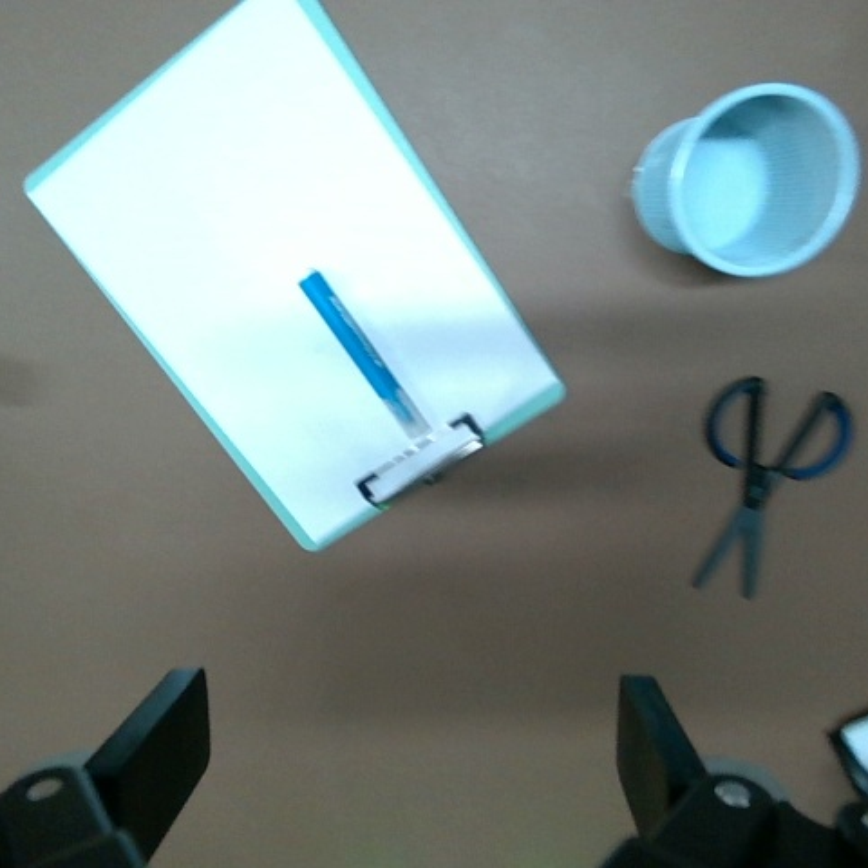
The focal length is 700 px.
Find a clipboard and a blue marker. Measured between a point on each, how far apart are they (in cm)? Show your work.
Clipboard: at (254, 170), depth ≈ 43.9 cm
Blue marker: at (362, 353), depth ≈ 45.6 cm
Difference across the image ≈ 13.2 cm
Depth difference = 45.6 − 43.9 = 1.7 cm
Distance = √(difference across the image² + depth difference²) = √(13.2² + 1.7²) = 13.3 cm
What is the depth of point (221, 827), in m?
0.597
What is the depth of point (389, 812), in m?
0.585
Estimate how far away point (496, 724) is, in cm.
55.5
